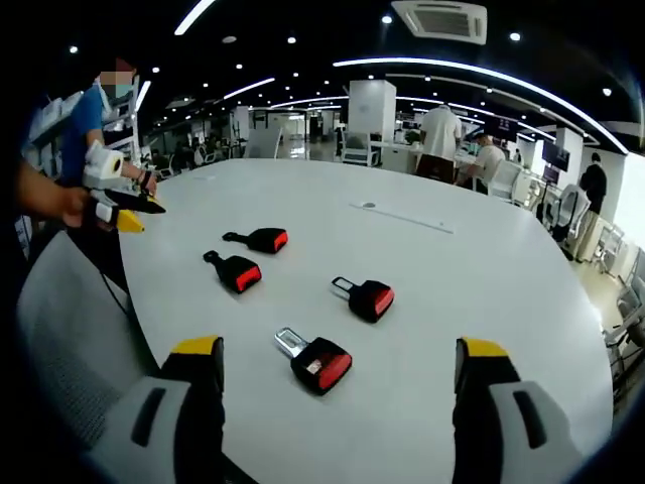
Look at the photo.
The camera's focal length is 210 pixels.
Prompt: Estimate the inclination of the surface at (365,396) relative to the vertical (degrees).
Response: 90

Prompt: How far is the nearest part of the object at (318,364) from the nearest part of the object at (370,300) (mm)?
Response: 67

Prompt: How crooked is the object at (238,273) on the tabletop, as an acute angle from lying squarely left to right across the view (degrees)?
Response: 32

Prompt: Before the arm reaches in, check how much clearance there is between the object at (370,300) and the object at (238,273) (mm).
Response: 109

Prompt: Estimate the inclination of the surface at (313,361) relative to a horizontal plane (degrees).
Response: 8

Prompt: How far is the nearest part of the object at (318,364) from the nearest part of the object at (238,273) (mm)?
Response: 98

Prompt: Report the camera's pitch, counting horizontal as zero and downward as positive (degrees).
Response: 31

